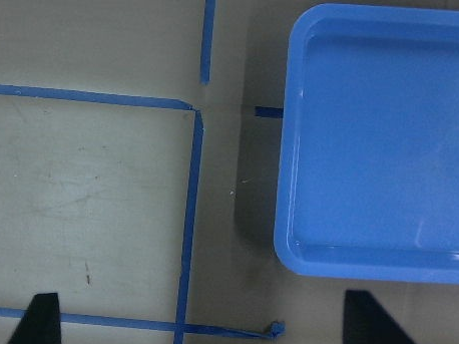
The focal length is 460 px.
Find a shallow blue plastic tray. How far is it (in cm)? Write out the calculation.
Location: (382, 193)
Edge pixels: (379, 278), (393, 8)
Span in pixels = sqrt((393 - 379)**2 + (278 - 8)**2) = 270 px
Real span ~ 22.8 cm
Depth = focal length * real span / span in pixels = 460 * 22.8 / 270 = 38.8 cm
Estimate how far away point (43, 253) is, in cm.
44.5
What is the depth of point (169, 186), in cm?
43.7
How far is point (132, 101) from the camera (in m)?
0.43
